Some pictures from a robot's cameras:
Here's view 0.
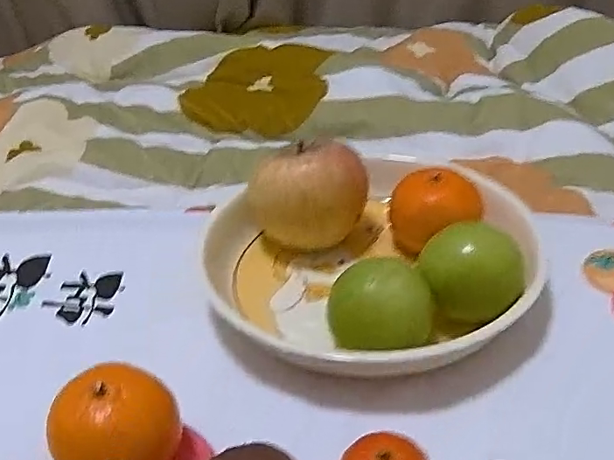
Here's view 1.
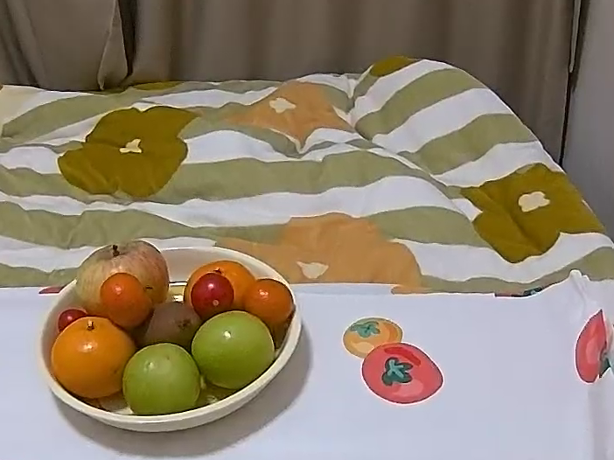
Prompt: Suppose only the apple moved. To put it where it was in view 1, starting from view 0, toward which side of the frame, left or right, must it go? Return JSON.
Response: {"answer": "left"}

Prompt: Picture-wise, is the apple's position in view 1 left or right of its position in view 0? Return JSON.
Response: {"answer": "left"}

